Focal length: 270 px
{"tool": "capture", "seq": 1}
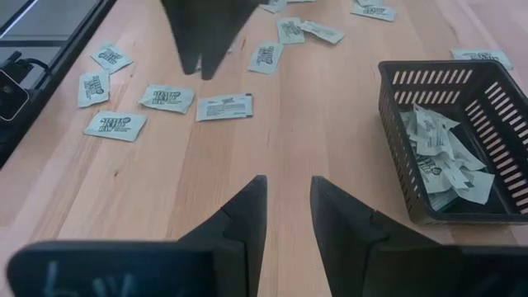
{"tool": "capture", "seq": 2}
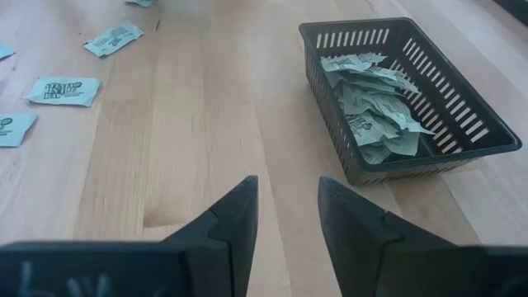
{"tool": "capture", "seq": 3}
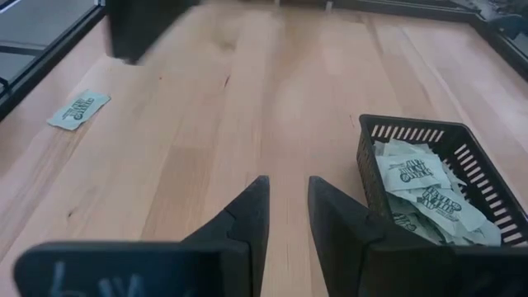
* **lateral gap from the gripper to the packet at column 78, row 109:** 22.5 cm left
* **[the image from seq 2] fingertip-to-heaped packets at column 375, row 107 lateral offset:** 7.8 cm right
